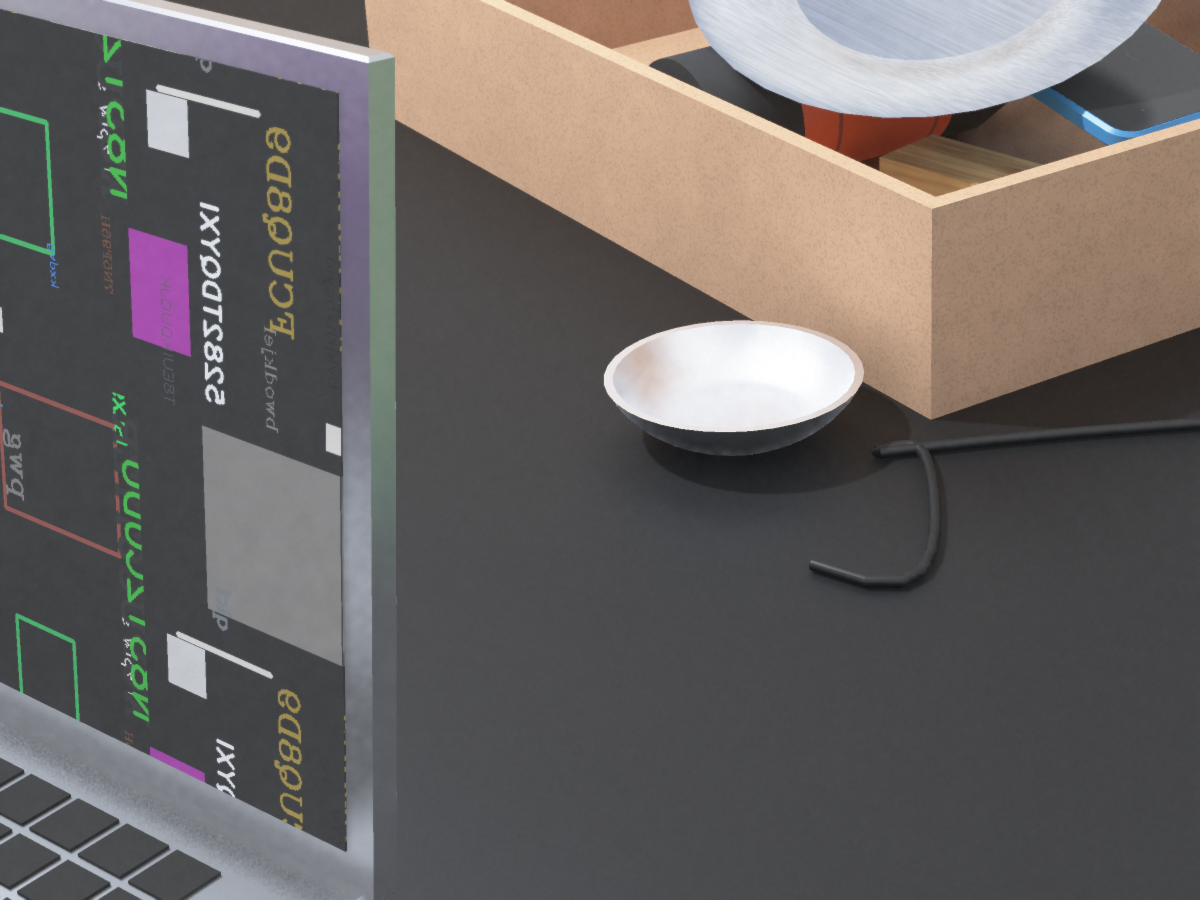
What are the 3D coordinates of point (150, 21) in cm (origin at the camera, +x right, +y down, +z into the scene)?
(-10.3, -9.8, 59.6)

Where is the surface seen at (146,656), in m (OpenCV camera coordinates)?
(-0.115, 0.052, 0.662)

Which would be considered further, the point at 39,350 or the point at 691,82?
the point at 691,82

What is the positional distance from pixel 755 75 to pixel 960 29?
8.3cm

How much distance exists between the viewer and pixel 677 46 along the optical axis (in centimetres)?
122.1

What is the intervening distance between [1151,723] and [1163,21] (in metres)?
0.529

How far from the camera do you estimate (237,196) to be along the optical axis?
0.592 meters

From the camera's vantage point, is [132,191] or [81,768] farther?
[81,768]

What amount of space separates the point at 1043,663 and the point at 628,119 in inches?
13.13

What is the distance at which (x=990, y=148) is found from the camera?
108.0 cm

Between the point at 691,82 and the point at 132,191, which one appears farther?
the point at 691,82

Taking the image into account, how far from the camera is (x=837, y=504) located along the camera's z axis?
818mm

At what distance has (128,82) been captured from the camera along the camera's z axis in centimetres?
60.7

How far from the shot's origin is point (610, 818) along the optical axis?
673 mm

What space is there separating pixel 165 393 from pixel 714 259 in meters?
0.365

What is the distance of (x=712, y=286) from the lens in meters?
0.964

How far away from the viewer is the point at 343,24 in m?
1.289
